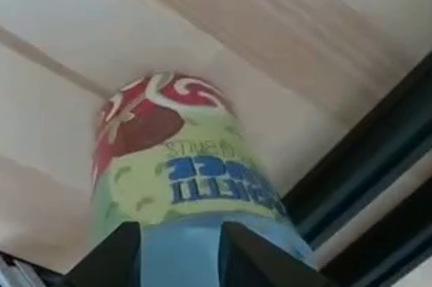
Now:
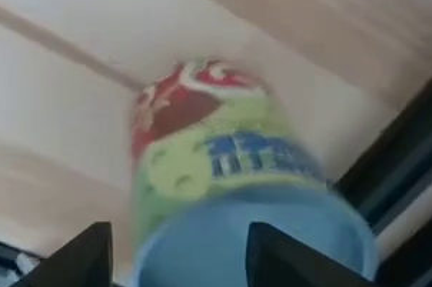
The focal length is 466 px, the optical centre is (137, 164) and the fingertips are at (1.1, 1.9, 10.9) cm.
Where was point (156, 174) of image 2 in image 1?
[119, 192]
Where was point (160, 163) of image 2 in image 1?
[123, 181]
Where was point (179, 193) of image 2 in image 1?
[140, 214]
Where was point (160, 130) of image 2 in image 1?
[125, 146]
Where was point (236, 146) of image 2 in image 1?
[196, 170]
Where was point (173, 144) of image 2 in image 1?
[137, 163]
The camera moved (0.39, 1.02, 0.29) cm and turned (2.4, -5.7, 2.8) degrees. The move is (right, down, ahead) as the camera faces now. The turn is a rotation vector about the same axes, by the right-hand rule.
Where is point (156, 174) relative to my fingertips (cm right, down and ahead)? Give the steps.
Same point in image 1: (119, 192)
Lens distortion: small
Without the rotation = (119, 192) rotated by (-2.4, 5.7, -2.8) degrees = (167, 211)
Disparity in y = 211 − 174 = 37 px
Pixels from centre = 211 − 164 = 47 px
Depth = (focal length × move down − pixels from centre × move ahead) ÷ disparity = (466 × 1.02 − 47 × 0.29) ÷ 37 = (475.32 − 13.63) ÷ 37 = 461.69 ÷ 37 = 12.5 cm
Right of the camera = (x − centre x) × depth ÷ focal length = (156 − 137) × 12.5 ÷ 466 = 0.5 cm
Down from the camera = (y − centre y) × depth ÷ focal length = (174 − 164) × 12.5 ÷ 466 = 0.3 cm
Offset = (right, down, depth) − fingertips = (0.5, 0.3, 12.5) − (1.1, 1.9, 10.9) = (-0.6, -1.6, 1.6) cm
Would the fingertips close on that exact spot? no
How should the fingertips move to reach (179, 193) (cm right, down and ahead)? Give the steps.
Same point in image 1: (140, 214)
Lens distortion: small
Without the rotation = (140, 214) rotated by (-2.4, 5.7, -2.8) degrees = (190, 233)
Disparity in y = 233 − 193 = 40 px
Pixels from centre = 233 − 164 = 69 px
Depth = (focal length × move down − pixels from centre × move ahead) ÷ disparity = (466 × 1.02 − 69 × 0.29) ÷ 40 = (475.32 − 20.01) ÷ 40 = 455.31 ÷ 40 = 11.4 cm
Right of the camera = (x − centre x) × depth ÷ focal length = (179 − 137) × 11.4 ÷ 466 = 1.0 cm
Down from the camera = (y − centre y) × depth ÷ focal length = (193 − 164) × 11.4 ÷ 466 = 0.7 cm
Offset = (right, down, depth) − fingertips = (1.0, 0.7, 11.4) − (1.1, 1.9, 10.9) = (-0.1, -1.2, 0.5) cm
Would the fingertips close on that exact spot? maybe
